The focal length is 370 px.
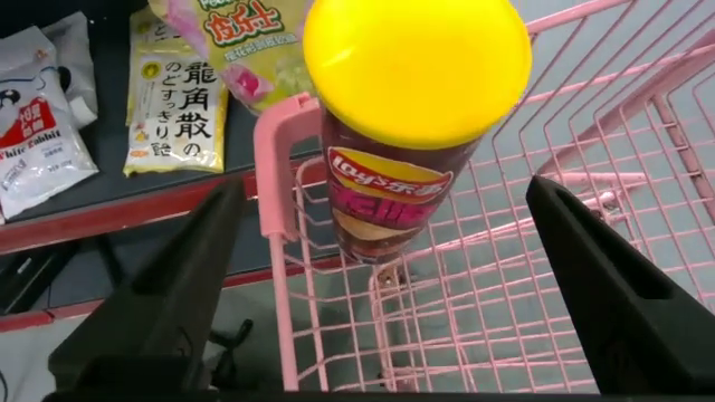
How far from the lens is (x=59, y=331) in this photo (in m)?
0.913

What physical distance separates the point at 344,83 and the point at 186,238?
0.057 m

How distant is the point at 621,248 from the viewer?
8.9 centimetres

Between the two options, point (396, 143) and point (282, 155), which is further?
point (282, 155)

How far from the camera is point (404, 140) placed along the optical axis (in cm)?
9.8

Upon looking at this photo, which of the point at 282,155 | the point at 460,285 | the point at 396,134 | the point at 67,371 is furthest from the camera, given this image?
the point at 460,285

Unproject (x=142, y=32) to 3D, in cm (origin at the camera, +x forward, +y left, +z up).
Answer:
(51.0, 29.7, 23.7)

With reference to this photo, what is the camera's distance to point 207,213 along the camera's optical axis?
9.8 cm

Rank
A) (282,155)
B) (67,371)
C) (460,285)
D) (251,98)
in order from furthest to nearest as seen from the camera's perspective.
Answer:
1. (460,285)
2. (251,98)
3. (282,155)
4. (67,371)

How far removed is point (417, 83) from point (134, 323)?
84 millimetres

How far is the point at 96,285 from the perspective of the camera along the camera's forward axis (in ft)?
2.885

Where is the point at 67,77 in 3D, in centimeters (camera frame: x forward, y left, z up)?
(49.4, 38.8, 16.9)

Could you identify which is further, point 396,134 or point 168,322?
point 396,134

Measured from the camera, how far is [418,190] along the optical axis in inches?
5.44

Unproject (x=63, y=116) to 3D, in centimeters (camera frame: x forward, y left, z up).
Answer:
(46.8, 37.4, 11.0)

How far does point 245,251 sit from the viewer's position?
0.846m

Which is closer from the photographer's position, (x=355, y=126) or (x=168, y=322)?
(x=168, y=322)

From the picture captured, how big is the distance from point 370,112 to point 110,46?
0.605m

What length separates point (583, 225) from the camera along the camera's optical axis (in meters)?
0.099

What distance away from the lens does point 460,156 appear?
0.389ft

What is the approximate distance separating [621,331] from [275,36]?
36.2 cm

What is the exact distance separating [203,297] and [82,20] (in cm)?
64.5
